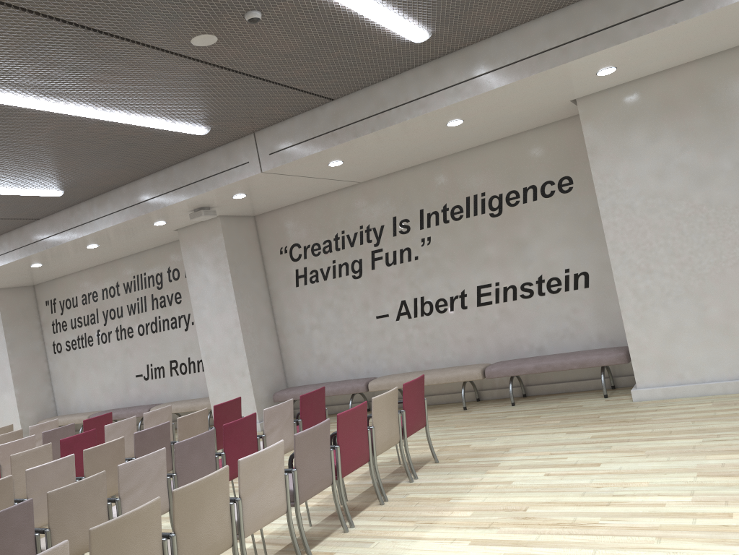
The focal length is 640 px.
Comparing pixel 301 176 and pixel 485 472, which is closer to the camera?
pixel 485 472

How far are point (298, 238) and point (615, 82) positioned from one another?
18.1ft

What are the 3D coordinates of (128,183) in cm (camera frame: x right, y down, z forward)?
(-342, -135, 909)

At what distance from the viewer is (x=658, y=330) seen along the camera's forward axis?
710 centimetres

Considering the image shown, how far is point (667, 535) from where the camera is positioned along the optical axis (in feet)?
12.5

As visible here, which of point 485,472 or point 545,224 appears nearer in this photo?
point 485,472

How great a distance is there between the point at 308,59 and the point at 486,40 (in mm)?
1783

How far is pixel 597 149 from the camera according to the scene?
7.29m

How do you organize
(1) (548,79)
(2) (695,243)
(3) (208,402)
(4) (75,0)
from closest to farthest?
(4) (75,0), (1) (548,79), (2) (695,243), (3) (208,402)

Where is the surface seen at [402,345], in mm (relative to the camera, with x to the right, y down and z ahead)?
(500, 1019, 9754)

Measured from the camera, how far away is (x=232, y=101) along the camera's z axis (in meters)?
6.62

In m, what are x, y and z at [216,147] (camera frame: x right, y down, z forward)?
(-1.96, -1.67, 8.19)

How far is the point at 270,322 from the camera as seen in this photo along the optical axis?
35.7ft

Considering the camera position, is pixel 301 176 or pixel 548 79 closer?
pixel 548 79

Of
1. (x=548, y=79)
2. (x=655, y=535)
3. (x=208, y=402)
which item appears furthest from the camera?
(x=208, y=402)

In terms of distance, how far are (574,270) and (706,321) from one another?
1.86m

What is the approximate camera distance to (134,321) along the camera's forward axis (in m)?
12.9

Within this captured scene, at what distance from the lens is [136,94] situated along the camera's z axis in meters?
5.92

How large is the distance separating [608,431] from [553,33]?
12.6 ft

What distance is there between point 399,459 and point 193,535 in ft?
10.4

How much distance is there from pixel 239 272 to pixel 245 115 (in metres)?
3.84

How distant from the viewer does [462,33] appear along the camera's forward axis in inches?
237

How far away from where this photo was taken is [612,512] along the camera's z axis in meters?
4.31
